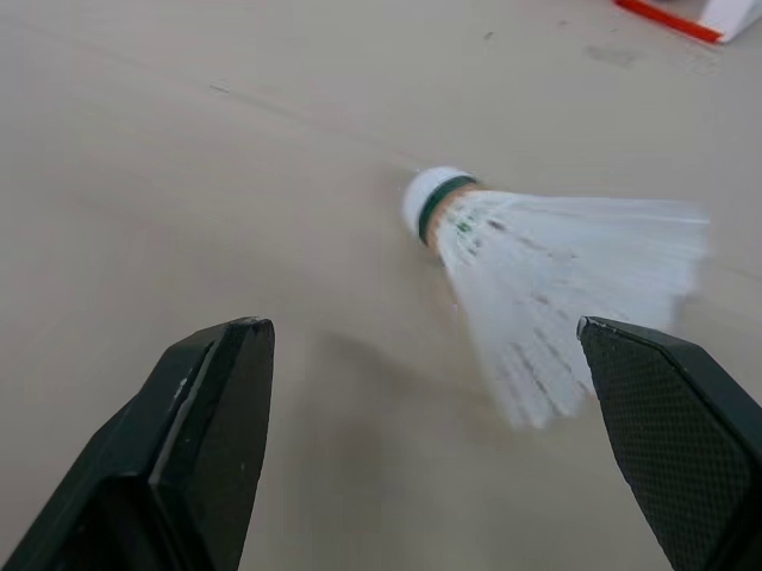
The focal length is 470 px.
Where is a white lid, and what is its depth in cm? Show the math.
Pixel: (430, 179)
Endpoints: (405, 219), (451, 166)
Size in the image = sqrt((451 - 405)^2 + (219 - 166)^2) = 70 px
Actual size ≈ 2.4 cm
Distance = focal length * actual size / size in the image = 470 * 2.4 / 70 = 16.1 cm
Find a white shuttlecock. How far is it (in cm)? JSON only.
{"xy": [532, 262], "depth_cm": 14.3}
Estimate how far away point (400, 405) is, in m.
0.117
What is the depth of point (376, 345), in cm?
12.9
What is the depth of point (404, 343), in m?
0.131
